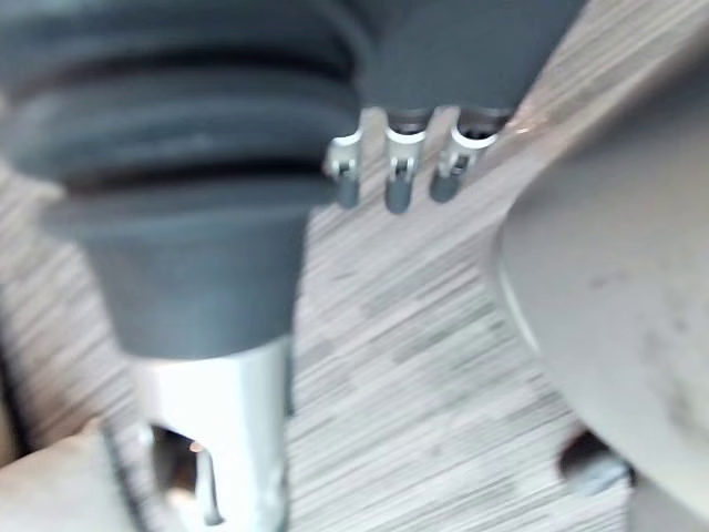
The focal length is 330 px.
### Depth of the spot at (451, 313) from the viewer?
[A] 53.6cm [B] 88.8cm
[A]

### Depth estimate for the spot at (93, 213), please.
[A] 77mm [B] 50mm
[B]

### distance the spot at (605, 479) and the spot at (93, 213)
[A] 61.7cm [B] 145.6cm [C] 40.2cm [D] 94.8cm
[A]

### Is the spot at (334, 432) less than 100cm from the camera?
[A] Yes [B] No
[A]

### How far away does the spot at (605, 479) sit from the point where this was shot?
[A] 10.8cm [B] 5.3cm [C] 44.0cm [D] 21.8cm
[C]

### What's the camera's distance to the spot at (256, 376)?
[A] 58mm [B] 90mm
[B]

